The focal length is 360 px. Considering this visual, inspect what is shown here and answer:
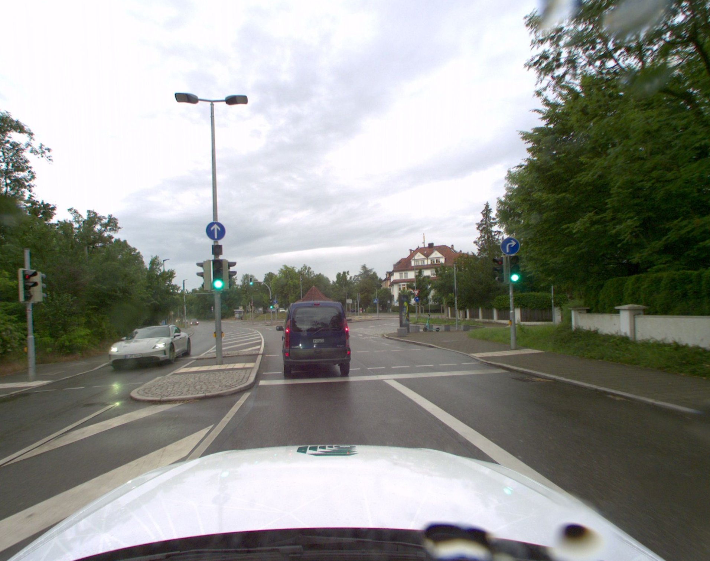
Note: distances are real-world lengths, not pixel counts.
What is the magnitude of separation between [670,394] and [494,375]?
9.58 feet

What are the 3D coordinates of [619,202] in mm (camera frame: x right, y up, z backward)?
(7548, 2173, -11446)

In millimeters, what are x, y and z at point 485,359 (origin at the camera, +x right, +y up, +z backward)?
(3794, -2334, -10931)

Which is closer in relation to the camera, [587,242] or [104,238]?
[587,242]

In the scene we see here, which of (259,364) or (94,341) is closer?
(259,364)

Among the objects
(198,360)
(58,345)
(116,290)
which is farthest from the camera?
(116,290)

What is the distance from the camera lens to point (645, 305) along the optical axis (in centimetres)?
1021

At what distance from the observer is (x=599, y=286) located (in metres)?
12.6

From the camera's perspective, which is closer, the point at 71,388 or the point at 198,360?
the point at 71,388

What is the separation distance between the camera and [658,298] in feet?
32.6

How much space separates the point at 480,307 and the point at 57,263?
37.4 metres

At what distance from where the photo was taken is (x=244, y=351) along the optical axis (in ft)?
44.5

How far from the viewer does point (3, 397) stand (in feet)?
24.0

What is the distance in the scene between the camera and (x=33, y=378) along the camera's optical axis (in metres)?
9.38

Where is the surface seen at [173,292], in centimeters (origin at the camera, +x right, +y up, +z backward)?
(-1870, -119, -3523)

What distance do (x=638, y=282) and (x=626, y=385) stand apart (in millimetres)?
5177

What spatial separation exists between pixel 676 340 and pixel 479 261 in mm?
30317

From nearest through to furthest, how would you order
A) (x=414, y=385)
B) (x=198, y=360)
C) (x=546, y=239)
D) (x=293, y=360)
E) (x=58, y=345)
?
(x=414, y=385)
(x=293, y=360)
(x=198, y=360)
(x=546, y=239)
(x=58, y=345)

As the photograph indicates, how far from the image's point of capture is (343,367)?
859 cm

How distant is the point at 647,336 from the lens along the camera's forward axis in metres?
9.87

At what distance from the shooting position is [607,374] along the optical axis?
770 centimetres

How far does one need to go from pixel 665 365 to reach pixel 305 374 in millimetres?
7737

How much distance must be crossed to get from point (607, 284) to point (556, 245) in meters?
1.92
